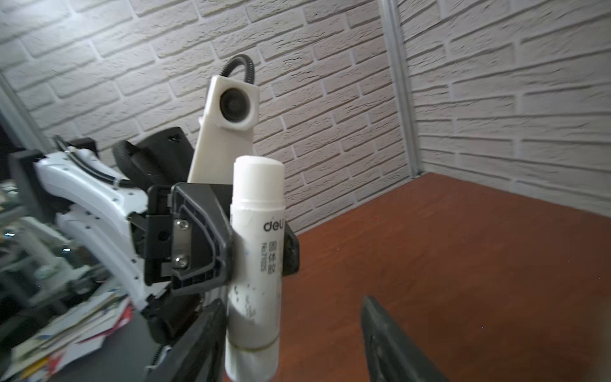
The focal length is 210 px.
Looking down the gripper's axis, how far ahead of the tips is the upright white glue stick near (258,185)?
Around 0.016 meters.
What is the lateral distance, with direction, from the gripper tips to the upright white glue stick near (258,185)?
Left: 0.012 meters.
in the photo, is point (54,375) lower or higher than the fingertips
Lower.
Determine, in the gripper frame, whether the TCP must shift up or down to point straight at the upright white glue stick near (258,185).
Up.
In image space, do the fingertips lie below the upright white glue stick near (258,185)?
Yes.
